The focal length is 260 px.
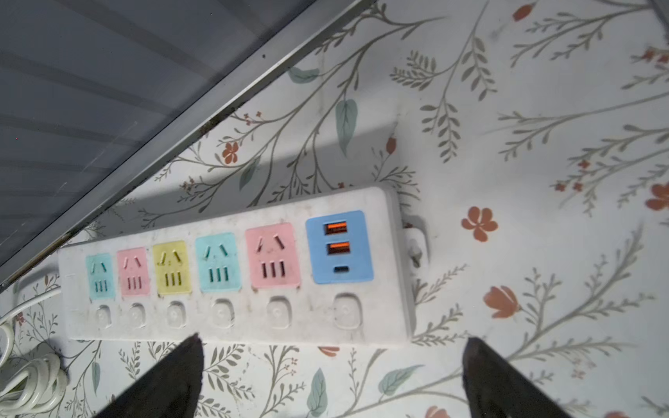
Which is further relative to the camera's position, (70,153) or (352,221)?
(70,153)

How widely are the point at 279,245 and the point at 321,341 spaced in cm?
5.4

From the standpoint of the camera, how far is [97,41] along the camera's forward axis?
0.158 meters

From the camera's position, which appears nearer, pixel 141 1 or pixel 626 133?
pixel 626 133

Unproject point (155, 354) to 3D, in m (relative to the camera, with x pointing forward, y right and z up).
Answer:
(0.237, -0.160, -0.121)

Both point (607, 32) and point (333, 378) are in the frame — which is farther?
point (333, 378)

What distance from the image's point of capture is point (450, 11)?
14.1 cm

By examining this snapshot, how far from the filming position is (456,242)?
145 mm

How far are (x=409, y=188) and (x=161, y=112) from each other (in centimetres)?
22.6

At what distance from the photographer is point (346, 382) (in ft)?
0.567

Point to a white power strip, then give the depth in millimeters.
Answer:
(232, 297), 165 millimeters

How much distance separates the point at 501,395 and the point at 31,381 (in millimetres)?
422

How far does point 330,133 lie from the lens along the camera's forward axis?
16.8 centimetres

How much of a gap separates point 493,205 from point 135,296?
0.813ft

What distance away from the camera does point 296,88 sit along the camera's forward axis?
17.6cm

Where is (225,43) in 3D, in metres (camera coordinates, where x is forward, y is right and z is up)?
(0.196, -0.083, 0.118)

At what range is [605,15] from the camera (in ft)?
0.390

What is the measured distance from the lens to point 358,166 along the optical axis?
162 mm
